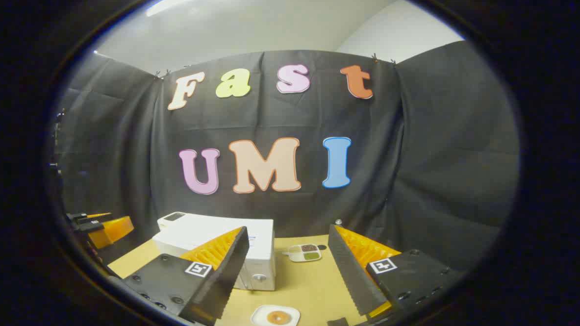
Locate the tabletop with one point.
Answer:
(305, 282)

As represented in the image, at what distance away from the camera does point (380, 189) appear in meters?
0.806

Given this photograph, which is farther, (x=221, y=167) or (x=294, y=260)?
(x=221, y=167)

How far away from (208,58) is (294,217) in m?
1.374

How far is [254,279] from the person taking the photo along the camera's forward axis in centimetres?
34.1

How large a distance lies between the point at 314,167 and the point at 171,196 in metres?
0.839

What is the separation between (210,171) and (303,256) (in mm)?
683

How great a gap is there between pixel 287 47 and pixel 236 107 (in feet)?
2.915

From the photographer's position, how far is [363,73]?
781mm

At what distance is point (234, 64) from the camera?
0.758m

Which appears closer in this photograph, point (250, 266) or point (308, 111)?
point (250, 266)

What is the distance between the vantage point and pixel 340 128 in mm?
788

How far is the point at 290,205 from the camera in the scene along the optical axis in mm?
803

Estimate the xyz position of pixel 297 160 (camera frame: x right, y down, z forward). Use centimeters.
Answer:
(4.0, -1.7, 78.9)

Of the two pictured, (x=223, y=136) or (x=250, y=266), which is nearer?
(x=250, y=266)

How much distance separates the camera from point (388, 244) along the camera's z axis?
2.425ft

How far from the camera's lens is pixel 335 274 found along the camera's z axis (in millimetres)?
468

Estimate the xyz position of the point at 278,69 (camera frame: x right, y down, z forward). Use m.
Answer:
(-0.063, -0.639, 0.782)
